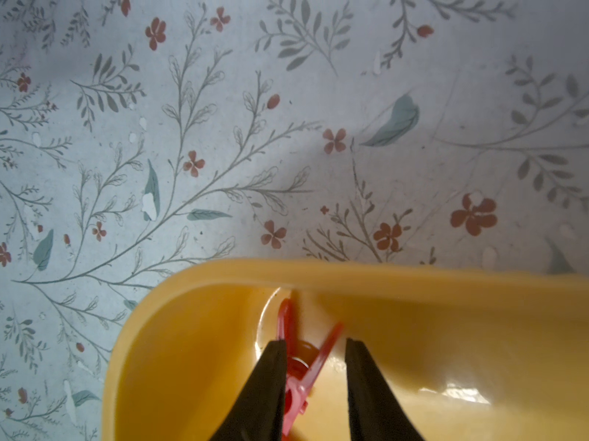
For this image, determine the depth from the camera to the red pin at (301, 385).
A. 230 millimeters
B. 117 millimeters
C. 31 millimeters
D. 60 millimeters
B
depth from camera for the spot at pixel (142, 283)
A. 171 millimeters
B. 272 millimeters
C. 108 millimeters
A
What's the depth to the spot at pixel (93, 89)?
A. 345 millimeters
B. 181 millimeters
B
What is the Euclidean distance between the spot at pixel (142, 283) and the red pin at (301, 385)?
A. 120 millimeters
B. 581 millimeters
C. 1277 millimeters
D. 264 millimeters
A
